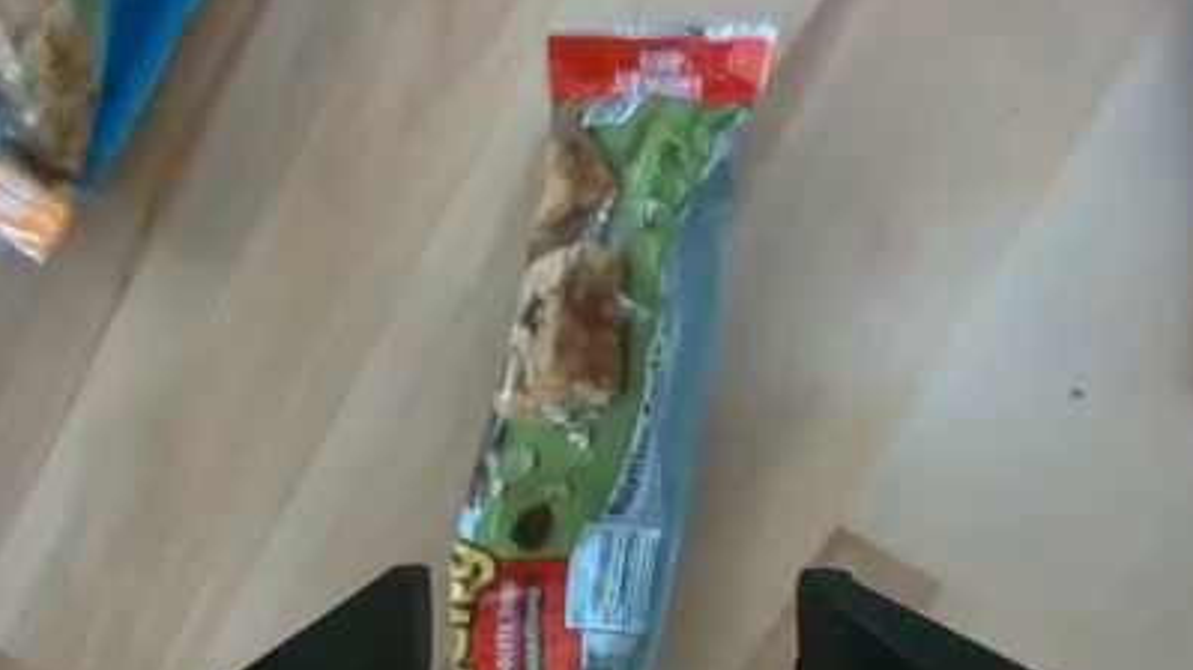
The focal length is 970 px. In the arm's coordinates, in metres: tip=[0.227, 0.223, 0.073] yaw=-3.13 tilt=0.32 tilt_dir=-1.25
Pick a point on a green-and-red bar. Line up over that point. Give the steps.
Green-and-red bar: pixel (584, 414)
Going straight down, the gripper lands at: (619, 550)
Gap right in the picture: about -0.006 m
Gap up in the picture: about 0.021 m
Picture right, in the arm's axes = (cos(yaw), sin(yaw)) = (cos(-3.13), sin(-3.13)) = (-1.000, -0.012)
Picture up, in the arm's axes = (-sin(yaw), cos(yaw)) = (0.012, -1.000)
Move = gap right * picture right + gap up * picture up = -0.006 * (-1.000, -0.012) + 0.021 * (0.012, -1.000) = (0.006, -0.021) m
Goal = tip + move = (0.227, 0.223) + (0.006, -0.021) = (0.233, 0.202) m
Length of the move = sqrt(0.006^2 + (-0.021)^2) = 0.022 m
Lined up to begin with (within 0.02 m)? 0.022 >= 0.02, so no
